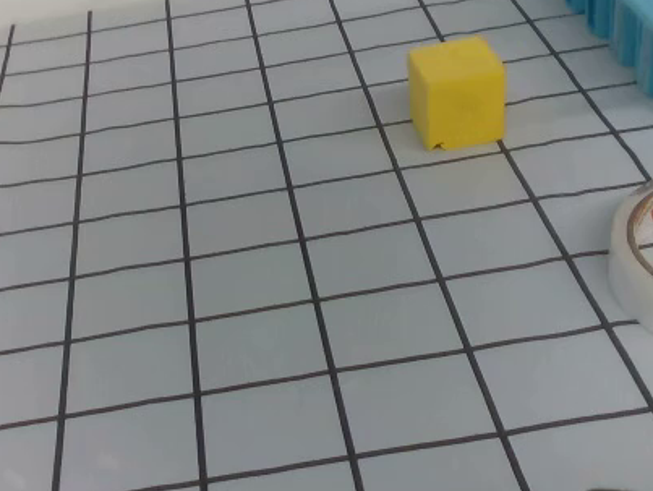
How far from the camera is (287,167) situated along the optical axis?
1.578 ft

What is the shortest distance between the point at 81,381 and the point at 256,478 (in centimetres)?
8.8

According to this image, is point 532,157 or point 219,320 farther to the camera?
point 532,157

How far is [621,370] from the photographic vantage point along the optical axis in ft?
1.149

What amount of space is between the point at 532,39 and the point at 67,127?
26.0 centimetres

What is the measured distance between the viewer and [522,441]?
12.86 inches

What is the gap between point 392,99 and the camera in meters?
0.525

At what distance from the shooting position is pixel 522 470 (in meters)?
0.317

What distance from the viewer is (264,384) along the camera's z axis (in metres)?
0.359

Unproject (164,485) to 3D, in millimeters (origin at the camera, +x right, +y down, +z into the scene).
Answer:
(-54, 80, 323)

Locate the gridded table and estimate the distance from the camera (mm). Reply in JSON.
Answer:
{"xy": [237, 399], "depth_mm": 353}

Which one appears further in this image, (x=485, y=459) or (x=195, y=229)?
(x=195, y=229)

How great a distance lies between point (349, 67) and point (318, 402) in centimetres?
26.3

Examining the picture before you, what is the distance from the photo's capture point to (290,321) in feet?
1.268

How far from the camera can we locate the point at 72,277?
0.423 meters

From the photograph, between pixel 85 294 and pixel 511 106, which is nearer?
pixel 85 294

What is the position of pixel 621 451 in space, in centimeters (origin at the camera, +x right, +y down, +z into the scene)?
(9.4, 6.6, 32.0)

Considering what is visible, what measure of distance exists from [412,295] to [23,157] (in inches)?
9.28
